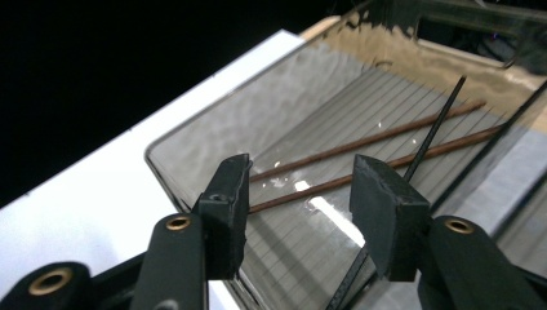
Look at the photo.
Which one is less deep in the scene, the surface at 61,85 or the surface at 448,45?
the surface at 448,45

Depth estimate for the brown chopsticks @ 360,142, please. Answer in m. No need to be exact.
~0.24 m

distance from camera to the surface at 209,169, in m? No need to be exact.
~0.24 m

How long would a straight line from the surface at 61,85 to the brown chopsticks @ 360,142 be, in m? No need to be exact.
~0.43 m

Which one is closer to the lens, the surface at 72,150 or the surface at 316,217, in this image?
the surface at 316,217

How far into the scene is the surface at 256,184, counting from the camera, in m? No need to be exact.
~0.24 m

Find the distance between the surface at 32,62 and the camera. Answer in m. No need to be exact.
~0.38 m

